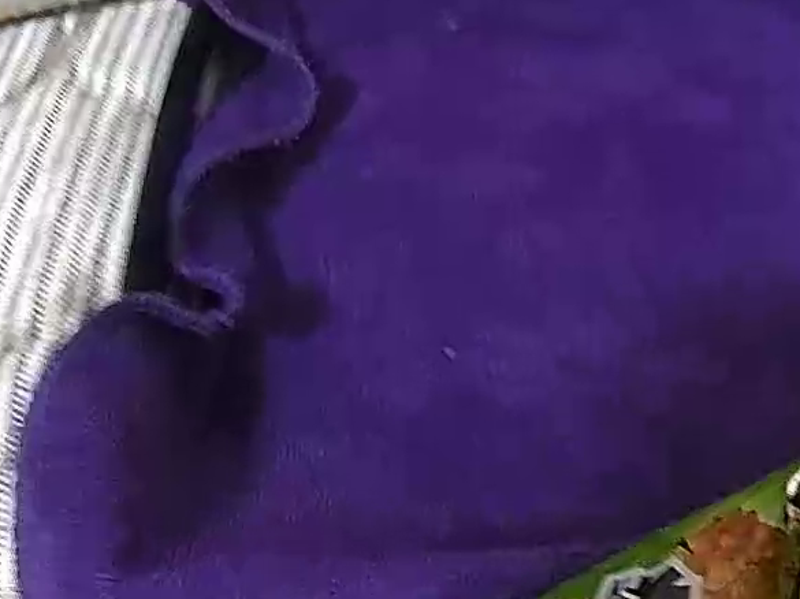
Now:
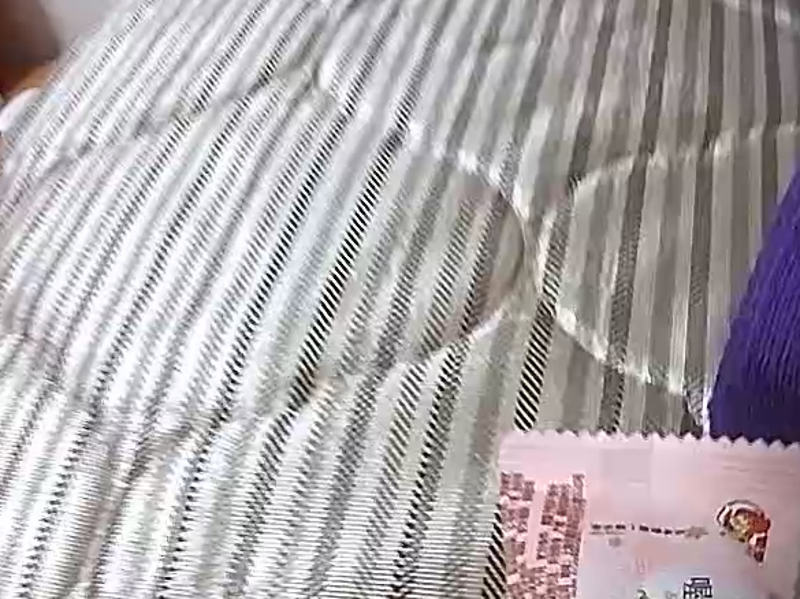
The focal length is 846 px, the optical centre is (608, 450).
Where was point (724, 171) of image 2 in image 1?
hidden
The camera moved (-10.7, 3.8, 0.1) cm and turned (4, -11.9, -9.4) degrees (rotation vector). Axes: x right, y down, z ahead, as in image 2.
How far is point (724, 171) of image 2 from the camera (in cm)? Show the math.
Same point in image 1: hidden, so can't triangulate
Depth ~ 19.6 cm
